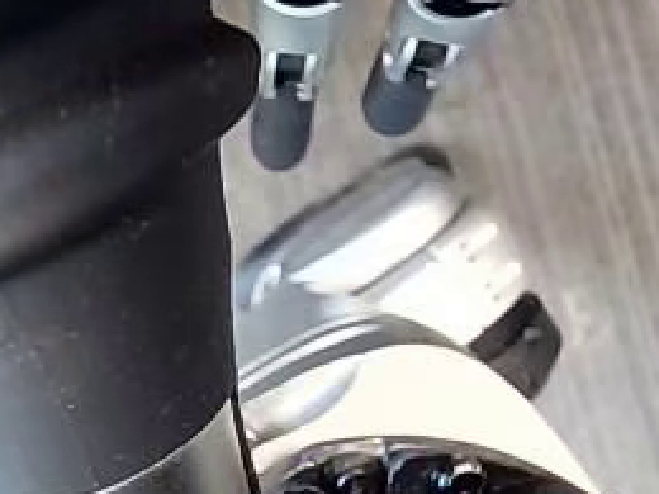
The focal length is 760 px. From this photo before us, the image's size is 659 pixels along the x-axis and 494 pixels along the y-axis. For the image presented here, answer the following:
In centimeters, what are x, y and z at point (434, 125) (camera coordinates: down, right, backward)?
(-8.9, 7.5, -61.1)

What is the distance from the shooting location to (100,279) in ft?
0.20

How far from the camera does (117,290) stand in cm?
6.2

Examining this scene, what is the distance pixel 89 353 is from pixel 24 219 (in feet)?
0.05

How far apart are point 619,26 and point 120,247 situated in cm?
60.6

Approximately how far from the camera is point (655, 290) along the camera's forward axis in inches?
24.03

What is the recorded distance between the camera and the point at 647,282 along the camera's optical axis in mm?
610

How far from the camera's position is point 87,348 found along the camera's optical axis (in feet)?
0.20

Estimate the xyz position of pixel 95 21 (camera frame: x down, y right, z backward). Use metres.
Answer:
(-0.016, -0.017, -0.055)

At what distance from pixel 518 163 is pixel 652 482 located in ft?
0.86

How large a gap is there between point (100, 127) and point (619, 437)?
2.045 ft

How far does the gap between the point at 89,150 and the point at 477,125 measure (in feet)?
1.88

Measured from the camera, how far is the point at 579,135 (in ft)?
2.00

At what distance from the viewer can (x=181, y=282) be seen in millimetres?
66

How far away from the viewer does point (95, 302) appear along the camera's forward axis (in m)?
0.06

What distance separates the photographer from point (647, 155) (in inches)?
23.94

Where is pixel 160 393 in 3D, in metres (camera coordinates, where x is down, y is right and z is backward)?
(0.013, -0.015, -0.068)

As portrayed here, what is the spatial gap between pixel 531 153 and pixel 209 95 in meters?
0.57
